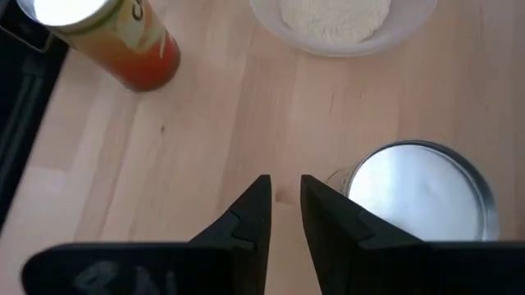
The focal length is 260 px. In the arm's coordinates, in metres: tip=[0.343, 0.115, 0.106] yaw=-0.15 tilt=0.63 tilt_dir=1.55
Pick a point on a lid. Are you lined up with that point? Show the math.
Lid: at (418, 185)
Going straight down, the gripper lands at: (286, 205)
Gap right in the image ≈ 0.062 m
Gap up in the image ≈ 0.004 m
Image right, in the arm's axes = (cos(yaw), sin(yaw)) = (cos(-0.15), sin(-0.15)) = (0.989, -0.149)
Image up, in the arm's axes = (-sin(yaw), cos(yaw)) = (0.149, 0.989)
Move = gap right × image right + gap up × image up = 0.062 × (0.989, -0.149) + 0.004 × (0.149, 0.989) = (0.062, -0.005) m
Target = tip + move = (0.343, 0.115) + (0.062, -0.005) = (0.405, 0.110) m
Distance to move = √(0.062² + (-0.005)²) = 0.062 m
Lined up (within 0.02 m)? 0.062 ≥ 0.02, so no
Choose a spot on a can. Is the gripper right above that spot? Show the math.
Can: at (113, 29)
Going straight down, the gripper lands at: (286, 205)
Gap right in the image ≈ -0.113 m
Gap up in the image ≈ 0.111 m
Image right, in the arm's axes = (cos(yaw), sin(yaw)) = (cos(-0.15), sin(-0.15)) = (0.989, -0.149)
Image up, in the arm's axes = (-sin(yaw), cos(yaw)) = (0.149, 0.989)
Move = gap right × image right + gap up × image up = -0.113 × (0.989, -0.149) + 0.111 × (0.149, 0.989) = (-0.095, 0.127) m
Target = tip + move = (0.343, 0.115) + (-0.095, 0.127) = (0.248, 0.242) m
Distance to move = √((-0.095)² + 0.127²) = 0.159 m
Lined up (within 0.02 m)? 0.159 ≥ 0.02, so no
